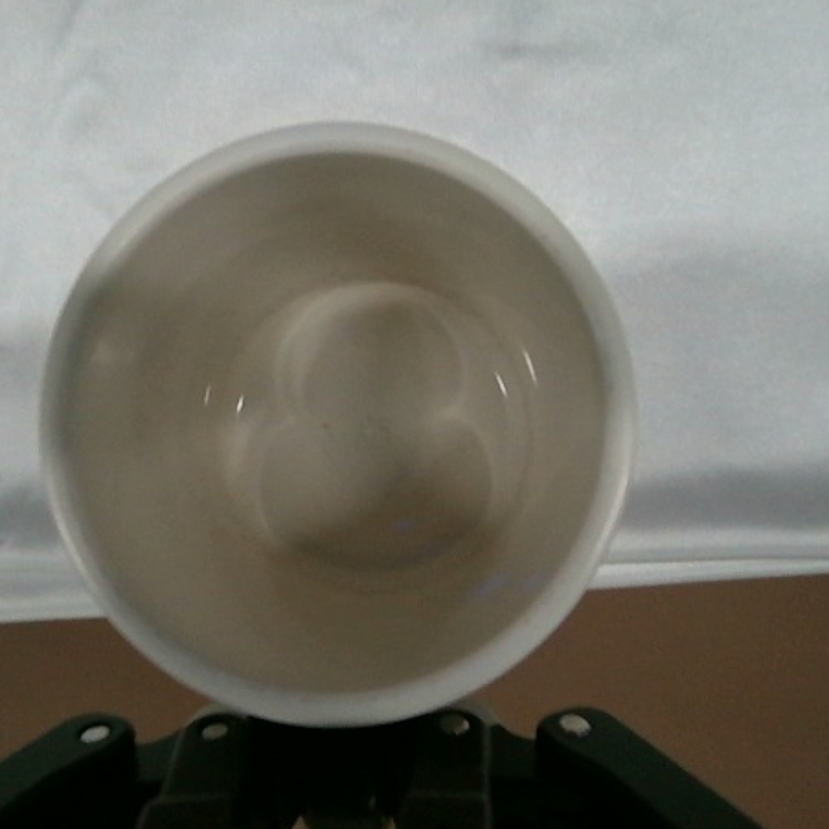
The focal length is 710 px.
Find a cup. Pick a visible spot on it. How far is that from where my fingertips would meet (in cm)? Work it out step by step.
Where the fingertips would meet: pixel (354, 666), depth ~ 16.4 cm
Cup: pixel (337, 396), depth ~ 18.7 cm
Forward = object depth - fingertip depth = 18.7 - 16.4 = 2.3 cm
Right of the fingertips ~ -0.6 cm
Down from the fingertips ~ -6.3 cm
Straight-line distance = sqrt(forward**2 + right**2 + down**2) = sqrt(2.3**2 + (-0.6)**2 + (-6.3)**2) = 6.7 cm
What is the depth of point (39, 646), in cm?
32.5
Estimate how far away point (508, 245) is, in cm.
16.6
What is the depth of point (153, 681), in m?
0.322
